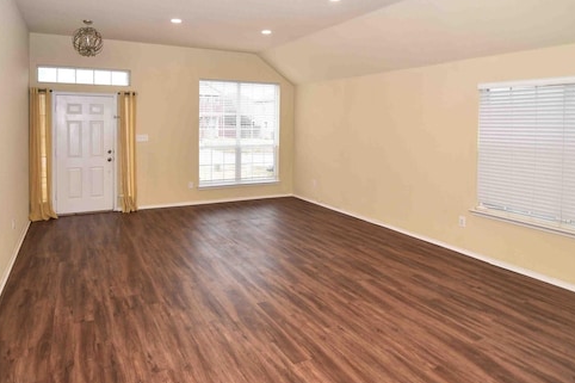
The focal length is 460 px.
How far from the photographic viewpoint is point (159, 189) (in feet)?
26.1

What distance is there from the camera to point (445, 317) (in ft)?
12.0

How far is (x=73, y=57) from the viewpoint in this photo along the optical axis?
7.08 m

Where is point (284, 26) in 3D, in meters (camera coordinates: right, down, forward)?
(-0.05, -2.18, 6.28)

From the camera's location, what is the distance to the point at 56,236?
586 cm

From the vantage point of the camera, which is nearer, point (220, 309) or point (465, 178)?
point (220, 309)

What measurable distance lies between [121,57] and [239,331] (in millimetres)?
5731

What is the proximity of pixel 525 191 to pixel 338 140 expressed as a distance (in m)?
3.58

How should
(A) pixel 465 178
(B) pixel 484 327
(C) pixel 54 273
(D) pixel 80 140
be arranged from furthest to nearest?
(D) pixel 80 140, (A) pixel 465 178, (C) pixel 54 273, (B) pixel 484 327

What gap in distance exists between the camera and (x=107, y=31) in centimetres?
665

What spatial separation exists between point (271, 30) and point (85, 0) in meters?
2.49

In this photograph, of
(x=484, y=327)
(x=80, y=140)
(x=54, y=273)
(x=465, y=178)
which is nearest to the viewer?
(x=484, y=327)

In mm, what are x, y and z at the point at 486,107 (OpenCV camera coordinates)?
(2171, -909, 5299)

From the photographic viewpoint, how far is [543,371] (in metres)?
2.89

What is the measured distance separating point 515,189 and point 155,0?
14.2ft

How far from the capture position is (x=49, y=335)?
3.10 meters

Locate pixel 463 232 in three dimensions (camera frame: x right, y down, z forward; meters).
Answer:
(2.07, 0.49, 5.61)

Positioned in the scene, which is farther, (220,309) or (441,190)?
(441,190)

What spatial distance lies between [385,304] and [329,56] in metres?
4.44

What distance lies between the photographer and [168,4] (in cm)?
516

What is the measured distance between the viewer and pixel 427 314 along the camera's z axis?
3719 millimetres

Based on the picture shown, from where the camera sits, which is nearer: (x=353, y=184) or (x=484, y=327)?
(x=484, y=327)

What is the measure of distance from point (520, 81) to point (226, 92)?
515 centimetres
